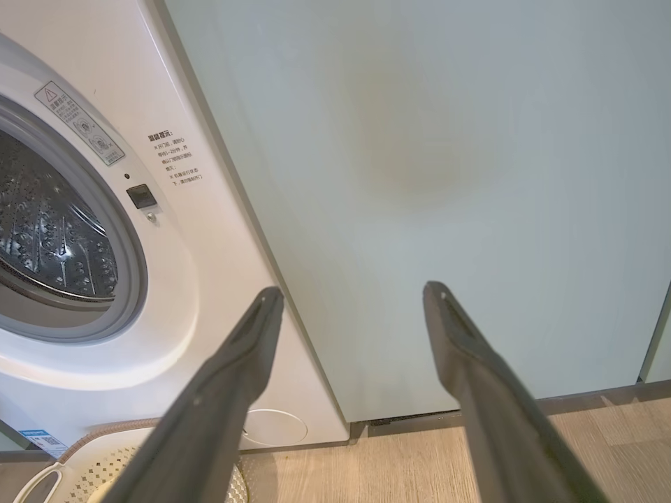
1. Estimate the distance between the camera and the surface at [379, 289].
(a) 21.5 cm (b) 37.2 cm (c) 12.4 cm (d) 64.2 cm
b
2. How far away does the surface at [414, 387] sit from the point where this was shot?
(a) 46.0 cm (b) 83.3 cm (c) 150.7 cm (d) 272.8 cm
a
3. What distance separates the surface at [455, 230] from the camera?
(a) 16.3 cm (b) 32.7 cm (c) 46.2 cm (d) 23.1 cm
b
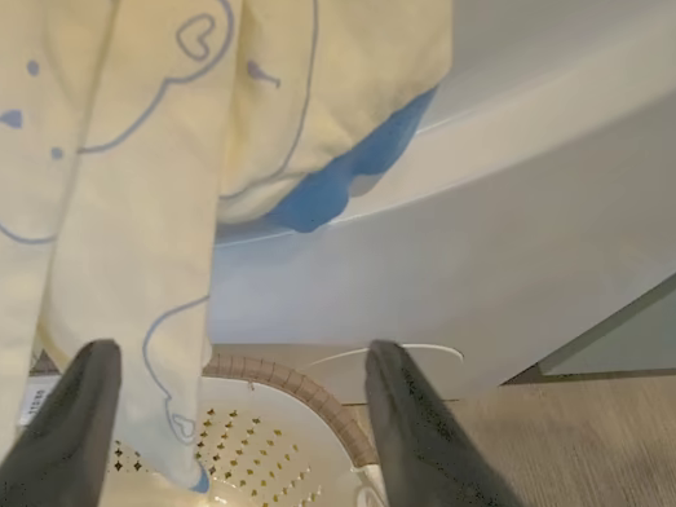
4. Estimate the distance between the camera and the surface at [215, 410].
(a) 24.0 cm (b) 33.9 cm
b
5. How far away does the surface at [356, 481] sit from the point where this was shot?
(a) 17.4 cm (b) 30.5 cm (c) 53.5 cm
b
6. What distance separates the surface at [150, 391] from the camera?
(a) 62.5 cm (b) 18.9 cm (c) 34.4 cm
b
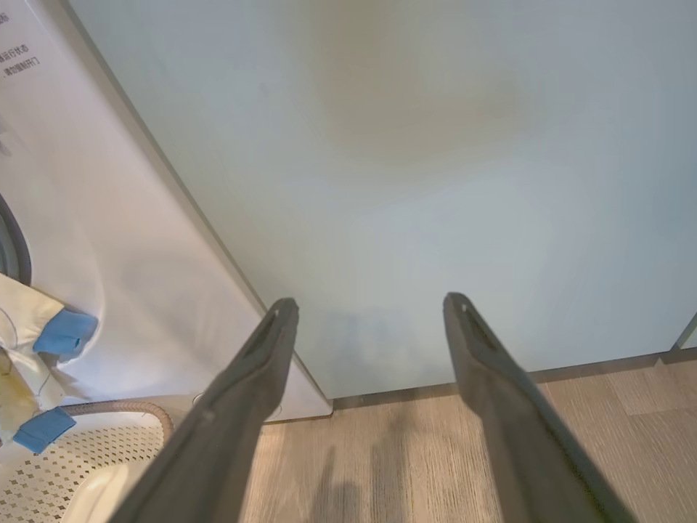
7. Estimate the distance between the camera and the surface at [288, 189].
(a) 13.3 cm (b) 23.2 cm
b
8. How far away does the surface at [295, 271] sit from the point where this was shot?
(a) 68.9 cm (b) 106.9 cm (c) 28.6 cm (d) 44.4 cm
c
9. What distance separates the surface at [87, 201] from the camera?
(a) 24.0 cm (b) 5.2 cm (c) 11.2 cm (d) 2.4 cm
a
